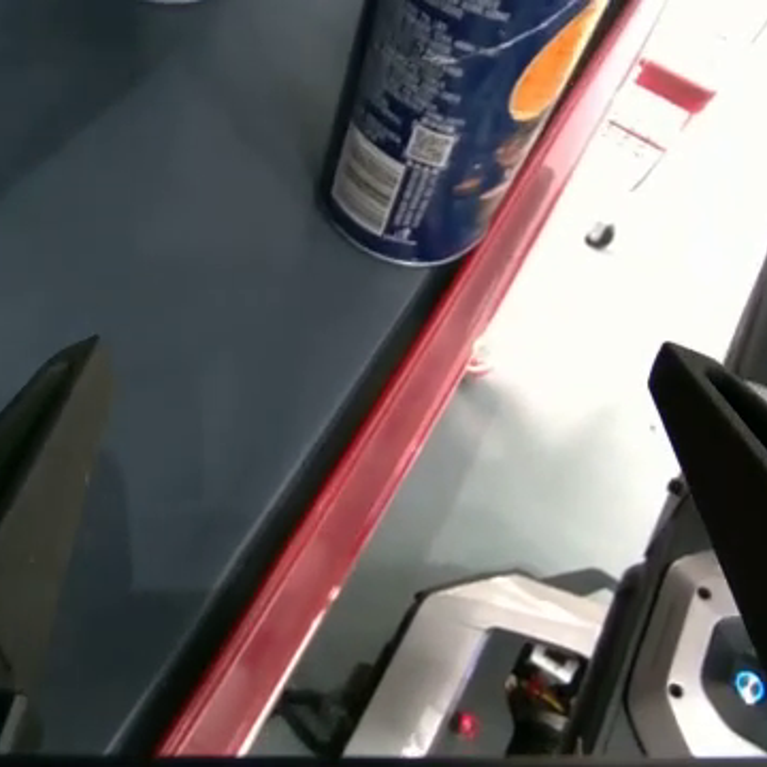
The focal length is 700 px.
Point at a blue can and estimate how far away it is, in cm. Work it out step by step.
Pixel: (439, 126)
Opposite edges: (361, 63), (528, 147)
Span in the image = √((528 - 361)² + (147 - 63)²) = 187 px
Actual span ≈ 6.1 cm
Depth = focal length × actual span / span in the image = 700 × 6.1 / 187 = 22.8 cm
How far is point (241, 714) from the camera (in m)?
0.189
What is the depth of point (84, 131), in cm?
26.7
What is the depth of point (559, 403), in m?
1.396
